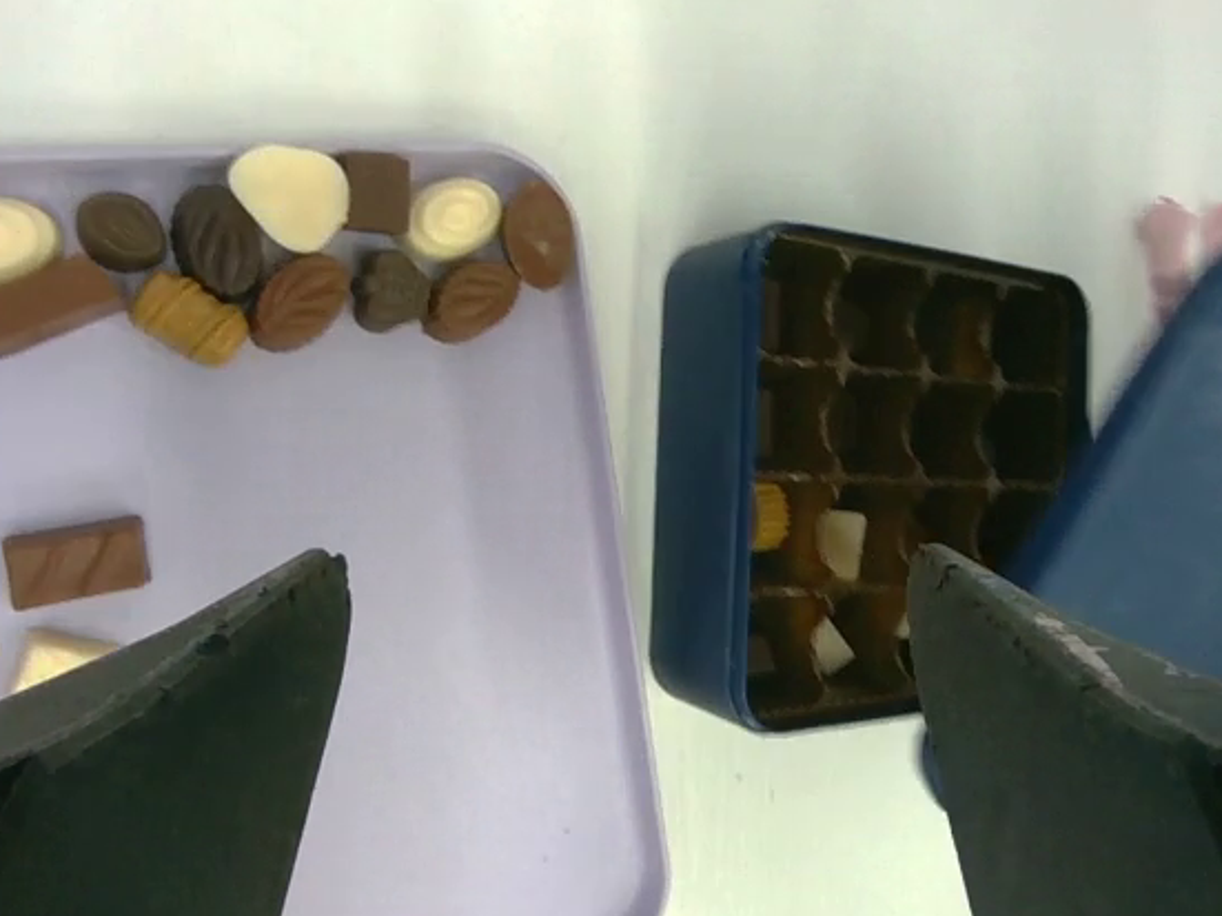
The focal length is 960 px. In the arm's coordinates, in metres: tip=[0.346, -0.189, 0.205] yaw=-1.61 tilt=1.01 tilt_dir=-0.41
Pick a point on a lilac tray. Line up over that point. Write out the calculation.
Lilac tray: at (391, 449)
Where the gripper would land: (339, 520)
Offset right in the picture: about 0.017 m
Offset up in the picture: about 0.024 m
Picture right, in the arm's axes = (cos(yaw), sin(yaw)) = (cos(-1.61), sin(-1.61)) = (-0.039, -0.999)
Picture up, in the arm's axes = (-sin(yaw), cos(yaw)) = (0.999, -0.039)
Move = offset right * picture right + offset up * picture up = 0.017 * (-0.039, -0.999) + 0.024 * (0.999, -0.039) = (0.023, -0.018) m
Goal = tip + move = (0.346, -0.189) + (0.023, -0.018) = (0.369, -0.207) m
Distance to move = sqrt(0.023^2 + (-0.018)^2) = 0.029 m
Lined up to begin with (within 0.02 m)? 0.029 >= 0.02, so no
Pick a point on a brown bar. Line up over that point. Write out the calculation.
Brown bar: at (78, 560)
Where the gripper would land: (339, 520)
Offset right in the picture: about -0.075 m
Offset up in the picture: about -0.009 m
Picture right, in the arm's axes = (cos(yaw), sin(yaw)) = (cos(-1.61), sin(-1.61)) = (-0.039, -0.999)
Picture up, in the arm's axes = (-sin(yaw), cos(yaw)) = (0.999, -0.039)
Move = offset right * picture right + offset up * picture up = -0.075 * (-0.039, -0.999) + (-0.009) * (0.999, -0.039) = (-0.006, 0.075) m
Goal = tip + move = (0.346, -0.189) + (-0.006, 0.075) = (0.340, -0.114) m
Distance to move = sqrt((-0.006)^2 + 0.075^2) = 0.075 m
Lined up to begin with (within 0.02 m)? 0.075 >= 0.02, so no
